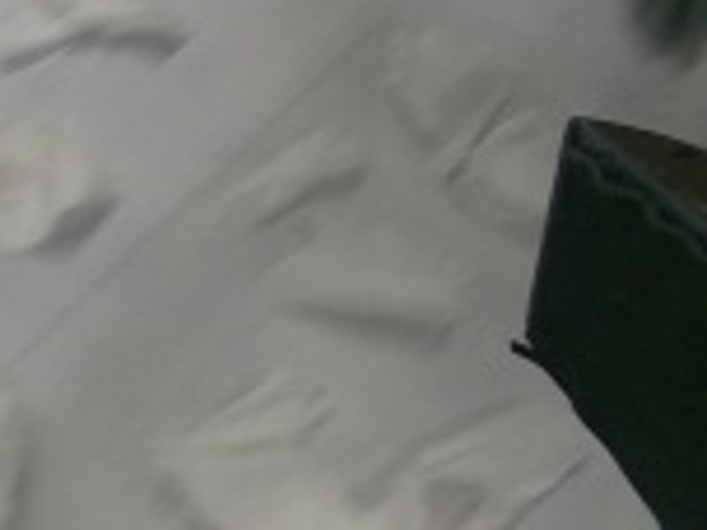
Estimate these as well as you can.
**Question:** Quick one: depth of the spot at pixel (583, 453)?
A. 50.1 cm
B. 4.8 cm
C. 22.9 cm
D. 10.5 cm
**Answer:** C

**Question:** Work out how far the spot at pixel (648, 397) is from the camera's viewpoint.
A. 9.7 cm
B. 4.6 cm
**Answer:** A

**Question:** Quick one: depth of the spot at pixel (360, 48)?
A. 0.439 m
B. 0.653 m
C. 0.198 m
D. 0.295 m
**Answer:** D

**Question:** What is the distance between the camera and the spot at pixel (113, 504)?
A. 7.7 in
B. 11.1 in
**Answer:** A

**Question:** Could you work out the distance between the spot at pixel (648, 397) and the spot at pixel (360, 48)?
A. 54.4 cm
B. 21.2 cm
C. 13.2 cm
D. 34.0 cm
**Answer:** B

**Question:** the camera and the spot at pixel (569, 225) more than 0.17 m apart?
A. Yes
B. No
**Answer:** B

